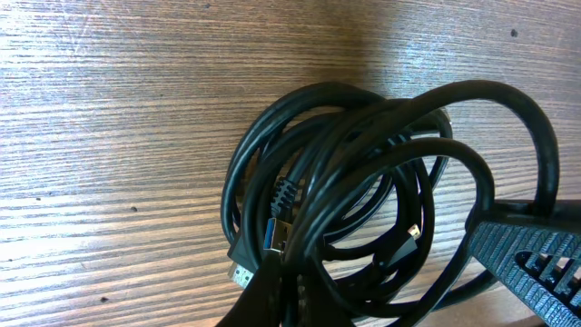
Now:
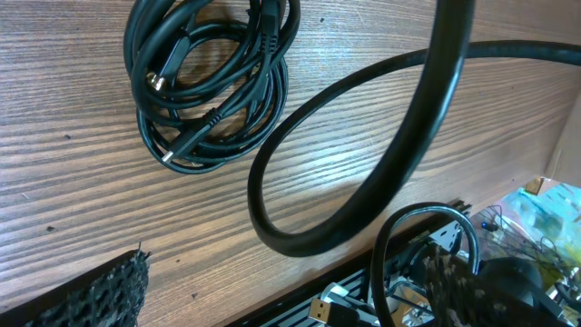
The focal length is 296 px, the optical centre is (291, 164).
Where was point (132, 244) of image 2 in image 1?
[186, 322]
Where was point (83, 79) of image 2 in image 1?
[159, 149]
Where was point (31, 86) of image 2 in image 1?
[105, 156]
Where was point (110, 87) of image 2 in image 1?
[186, 158]
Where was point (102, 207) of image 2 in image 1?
[159, 282]
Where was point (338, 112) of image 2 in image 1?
[451, 193]
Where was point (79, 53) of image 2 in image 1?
[159, 121]
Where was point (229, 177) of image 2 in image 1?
hidden
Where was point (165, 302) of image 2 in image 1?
out of view
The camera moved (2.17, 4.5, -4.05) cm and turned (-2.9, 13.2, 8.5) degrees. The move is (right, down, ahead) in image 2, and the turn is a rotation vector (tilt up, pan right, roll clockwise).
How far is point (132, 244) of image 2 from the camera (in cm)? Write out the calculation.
In image 1: (186, 322)
Lens distortion: small
Without the rotation = (186, 322) rotated by (2.9, -13.2, -8.5) degrees = (132, 339)
Shift in y = 339 - 244 = 95 px
Pixels from centre = 339 - 164 = 175 px
Depth = (focal length * move down - pixels from centre * move ahead) / shift = (296 * 4.5 - 175 * (-4.05)) / 95 = (1332 - (-708.75)) / 95 = 2040.75 / 95 = 21.5 cm
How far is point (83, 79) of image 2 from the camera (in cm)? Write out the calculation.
In image 1: (159, 149)
Lens distortion: small
Without the rotation = (159, 149) rotated by (2.9, -13.2, -8.5) degrees = (64, 159)
Shift in y = 159 - 79 = 80 px
Pixels from centre = 159 - 164 = -5 px
Depth = (focal length * move down - pixels from centre * move ahead) / shift = (296 * 4.5 - (-5) * (-4.05)) / 80 = (1332 - 20.25) / 80 = 1311.75 / 80 = 16.4 cm
